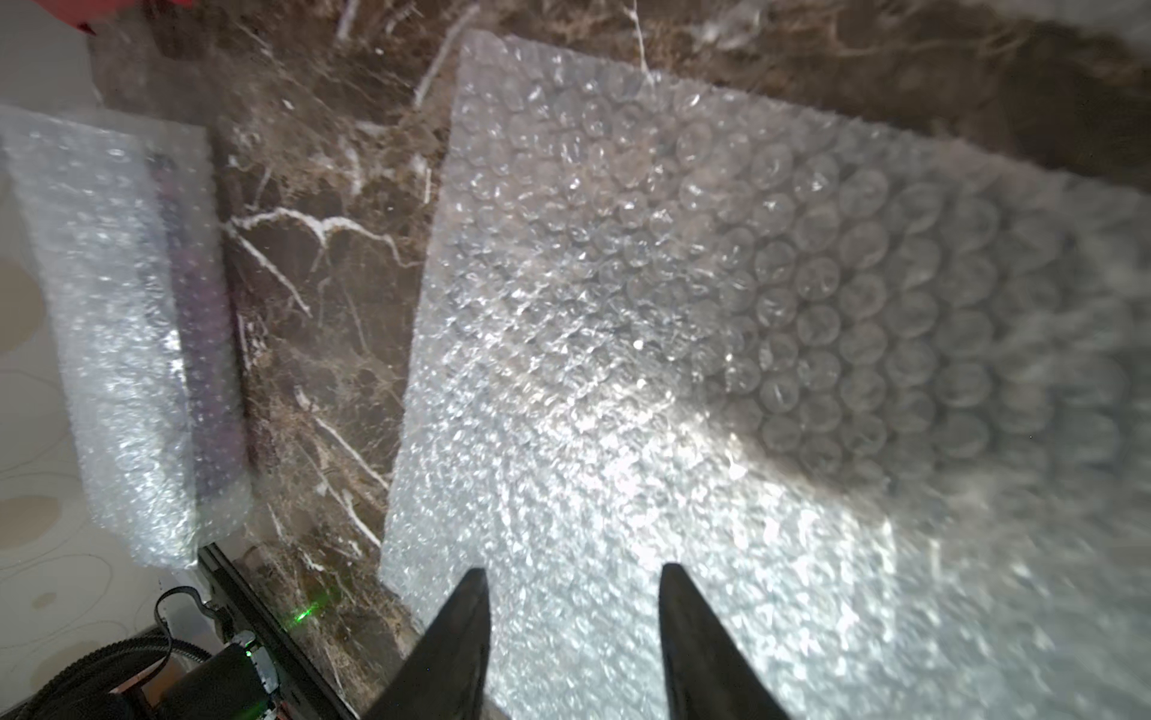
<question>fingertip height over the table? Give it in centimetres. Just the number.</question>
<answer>5.0</answer>
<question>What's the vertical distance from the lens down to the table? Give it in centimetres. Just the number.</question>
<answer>11.9</answer>
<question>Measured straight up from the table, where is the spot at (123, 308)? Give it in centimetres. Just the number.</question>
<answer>5.5</answer>
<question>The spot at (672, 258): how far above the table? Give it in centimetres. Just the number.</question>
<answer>0.0</answer>
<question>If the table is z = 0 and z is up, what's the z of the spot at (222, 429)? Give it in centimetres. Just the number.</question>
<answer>1.9</answer>
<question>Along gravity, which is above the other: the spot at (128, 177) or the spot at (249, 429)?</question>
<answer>spot at (128, 177)</answer>
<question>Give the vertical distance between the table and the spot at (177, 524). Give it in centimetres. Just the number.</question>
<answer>5.1</answer>
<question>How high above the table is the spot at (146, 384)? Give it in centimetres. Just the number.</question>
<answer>5.2</answer>
